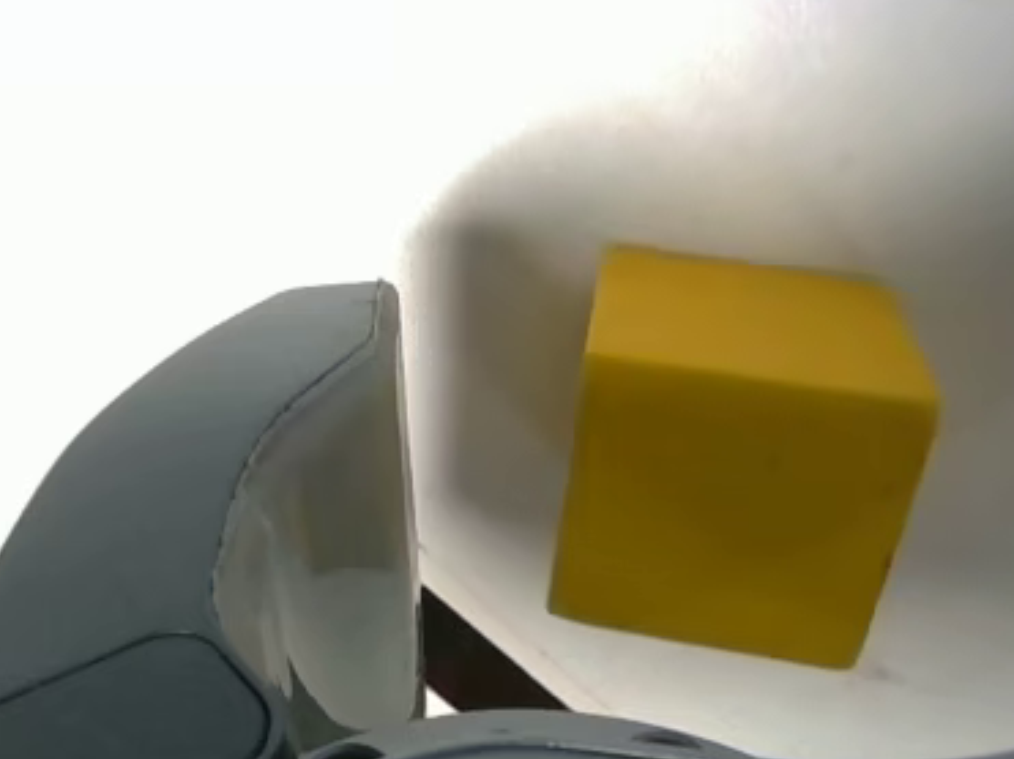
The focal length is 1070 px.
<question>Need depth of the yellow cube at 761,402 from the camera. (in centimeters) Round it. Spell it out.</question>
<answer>twelve centimetres</answer>
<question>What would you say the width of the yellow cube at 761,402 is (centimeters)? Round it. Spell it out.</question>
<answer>four centimetres</answer>
